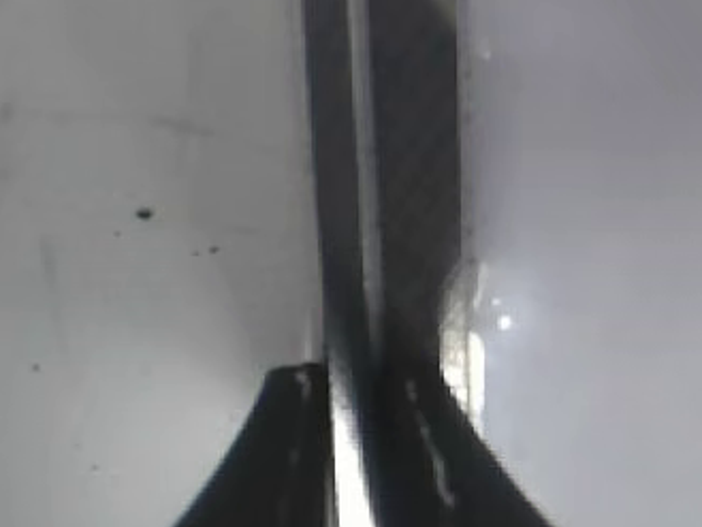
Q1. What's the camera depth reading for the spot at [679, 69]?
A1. 11.3 cm

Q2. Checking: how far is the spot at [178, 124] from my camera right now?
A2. 10.9 cm

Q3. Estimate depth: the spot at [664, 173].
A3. 11.8 cm

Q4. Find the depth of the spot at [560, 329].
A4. 12.5 cm

